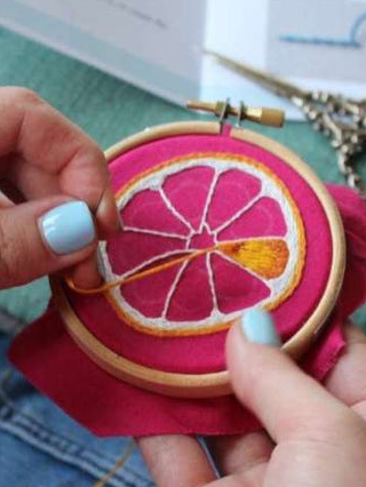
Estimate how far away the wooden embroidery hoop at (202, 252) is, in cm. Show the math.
Edge pixels: (51, 283), (343, 283)
Real size ≈ 8.0 cm
Size in the image = 343 − 51 = 292 px
Focal length ≈ 1270 px
Distance = focal length × real size ÷ size in the image = 1270 × 8.0 ÷ 292 = 34.8 cm
